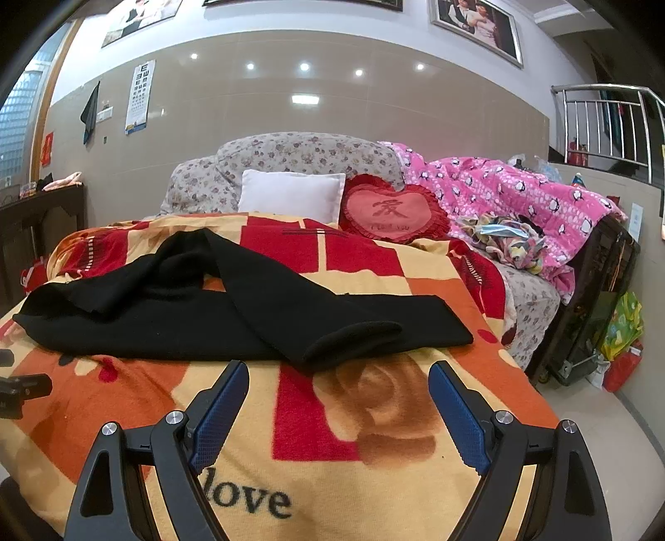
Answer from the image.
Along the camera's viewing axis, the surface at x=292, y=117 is 1.139m out.
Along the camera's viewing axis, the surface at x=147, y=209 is 1.198m out.
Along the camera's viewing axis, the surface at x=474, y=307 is 0.342m out.
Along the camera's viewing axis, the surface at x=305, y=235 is 0.407m out.
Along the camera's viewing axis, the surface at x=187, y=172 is 0.922m out.
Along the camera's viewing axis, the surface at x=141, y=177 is 1.117m out.
